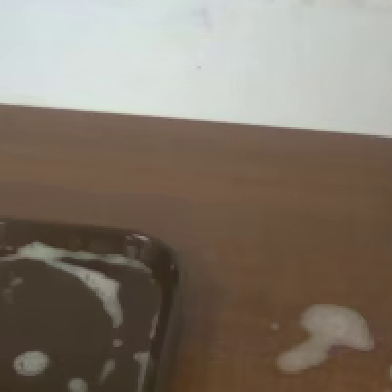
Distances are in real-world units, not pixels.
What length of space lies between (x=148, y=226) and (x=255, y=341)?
0.436 ft

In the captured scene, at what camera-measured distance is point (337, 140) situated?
1.987ft

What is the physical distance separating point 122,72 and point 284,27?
15.5 cm

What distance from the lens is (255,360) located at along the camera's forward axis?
34.9cm

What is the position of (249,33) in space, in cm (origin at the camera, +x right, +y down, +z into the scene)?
(4.7, -14.3, 59.2)

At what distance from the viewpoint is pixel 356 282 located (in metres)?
0.415

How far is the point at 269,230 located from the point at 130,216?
3.89 inches

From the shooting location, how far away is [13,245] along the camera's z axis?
0.426 meters

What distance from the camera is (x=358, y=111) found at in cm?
61.4

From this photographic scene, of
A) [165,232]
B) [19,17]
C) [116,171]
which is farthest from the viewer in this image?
[19,17]

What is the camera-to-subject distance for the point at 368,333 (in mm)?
371

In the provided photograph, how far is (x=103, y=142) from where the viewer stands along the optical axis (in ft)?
1.908

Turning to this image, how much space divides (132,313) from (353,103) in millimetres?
332

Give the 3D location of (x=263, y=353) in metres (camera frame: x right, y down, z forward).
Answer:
(0.036, 0.084, 0.354)

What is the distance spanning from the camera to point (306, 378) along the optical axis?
338 millimetres

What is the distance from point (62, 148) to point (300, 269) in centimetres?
24.8

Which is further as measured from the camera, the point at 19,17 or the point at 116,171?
the point at 19,17

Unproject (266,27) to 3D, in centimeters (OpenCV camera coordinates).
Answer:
(6.0, -14.7, 58.7)

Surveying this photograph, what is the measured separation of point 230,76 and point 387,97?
0.464 feet

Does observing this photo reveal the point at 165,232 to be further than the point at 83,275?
Yes

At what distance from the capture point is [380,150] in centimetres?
59.1

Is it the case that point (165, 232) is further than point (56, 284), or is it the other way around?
point (165, 232)

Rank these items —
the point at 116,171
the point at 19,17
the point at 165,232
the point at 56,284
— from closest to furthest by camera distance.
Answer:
the point at 56,284
the point at 165,232
the point at 116,171
the point at 19,17
